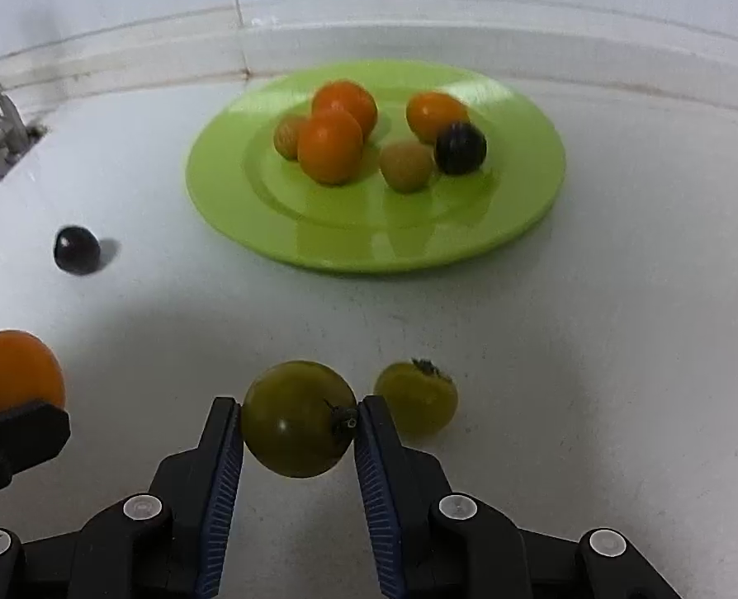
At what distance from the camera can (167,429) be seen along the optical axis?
0.186 metres

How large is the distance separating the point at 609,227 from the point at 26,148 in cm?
48.0

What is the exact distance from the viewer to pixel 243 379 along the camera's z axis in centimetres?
20.1

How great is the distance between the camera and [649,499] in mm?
157

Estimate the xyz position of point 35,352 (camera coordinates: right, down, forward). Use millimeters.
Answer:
(-96, 17, 125)

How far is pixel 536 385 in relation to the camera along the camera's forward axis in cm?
19.4

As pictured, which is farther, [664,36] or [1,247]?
[664,36]

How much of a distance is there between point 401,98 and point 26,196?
28.3 centimetres

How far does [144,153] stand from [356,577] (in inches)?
12.17

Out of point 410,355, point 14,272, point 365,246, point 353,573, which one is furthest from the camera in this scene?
point 14,272

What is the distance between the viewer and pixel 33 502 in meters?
0.160

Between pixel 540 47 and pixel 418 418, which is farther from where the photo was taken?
pixel 540 47

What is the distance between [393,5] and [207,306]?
286mm

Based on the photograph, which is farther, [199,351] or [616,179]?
[616,179]

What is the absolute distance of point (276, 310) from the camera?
8.88 inches

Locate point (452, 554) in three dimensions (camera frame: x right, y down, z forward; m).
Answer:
(0.015, 0.042, 0.076)

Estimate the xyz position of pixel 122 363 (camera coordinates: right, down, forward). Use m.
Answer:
(-0.109, 0.030, 0.207)

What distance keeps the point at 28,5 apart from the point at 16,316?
36.0 cm

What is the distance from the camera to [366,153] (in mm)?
296

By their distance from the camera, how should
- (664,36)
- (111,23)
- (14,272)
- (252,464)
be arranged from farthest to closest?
(111,23) → (664,36) → (14,272) → (252,464)

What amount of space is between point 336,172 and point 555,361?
0.480 feet

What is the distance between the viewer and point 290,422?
0.107m

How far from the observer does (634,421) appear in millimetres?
179
